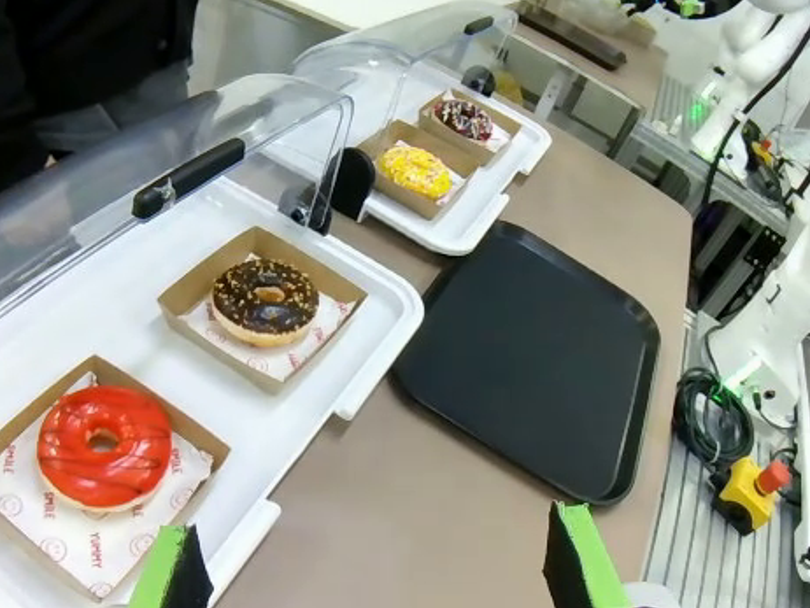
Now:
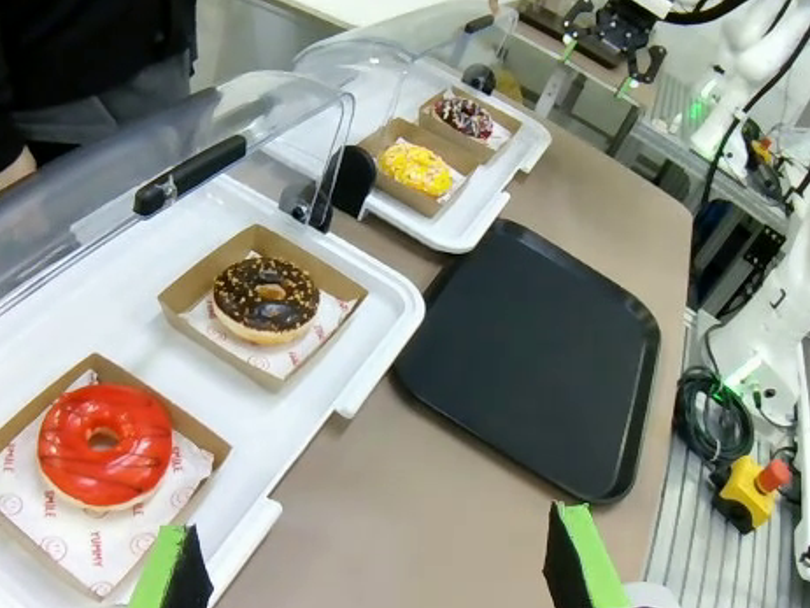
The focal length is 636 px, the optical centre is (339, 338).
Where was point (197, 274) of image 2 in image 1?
[196, 276]
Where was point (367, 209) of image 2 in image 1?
[366, 211]
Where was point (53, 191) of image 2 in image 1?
[53, 194]
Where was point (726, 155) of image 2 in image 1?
[726, 156]
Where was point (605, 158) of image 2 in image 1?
[605, 160]
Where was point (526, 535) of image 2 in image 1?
[525, 536]
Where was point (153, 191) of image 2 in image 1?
[151, 194]
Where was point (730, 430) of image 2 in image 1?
[729, 431]
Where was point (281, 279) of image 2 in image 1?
[280, 281]
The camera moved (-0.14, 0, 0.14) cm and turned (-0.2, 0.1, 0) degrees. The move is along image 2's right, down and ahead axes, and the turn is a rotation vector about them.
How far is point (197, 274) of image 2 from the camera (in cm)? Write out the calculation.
Match in image 1: (196, 276)
Lens distortion: small
Corrected for the turn = (196, 276) rotated by (0.2, -0.1, 0) degrees = (195, 274)
Shift in x = 195 - 197 = -2 px, too small to triangulate
Depth: about 54.5 cm
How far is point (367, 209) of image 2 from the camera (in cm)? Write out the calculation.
Match in image 1: (366, 211)
Lens distortion: small
Corrected for the turn = (366, 211) rotated by (0.2, -0.1, 0) degrees = (365, 209)
Shift in x = 365 - 367 = -2 px, too small to triangulate
Depth: about 70.3 cm
